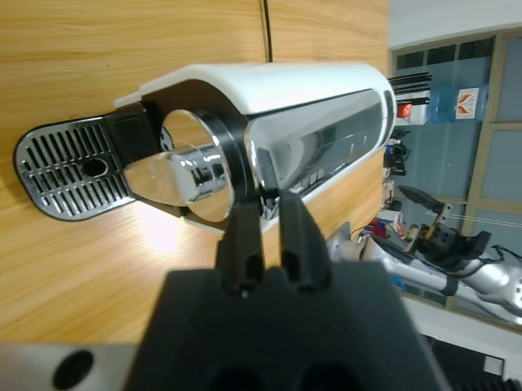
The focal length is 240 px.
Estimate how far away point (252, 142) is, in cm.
13.2
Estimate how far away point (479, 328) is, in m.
2.707
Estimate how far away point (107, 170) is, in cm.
22.9
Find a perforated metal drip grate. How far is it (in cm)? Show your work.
Position in the image: (68, 164)
Opposite edges: (52, 125), (88, 218)
Apparent size = sqrt((88 - 52)**2 + (218 - 125)**2) = 100 px
True size ~ 8.3 cm
Distance from the camera = focal length * true size / apparent size = 240 * 8.3 / 100 = 19.9 cm
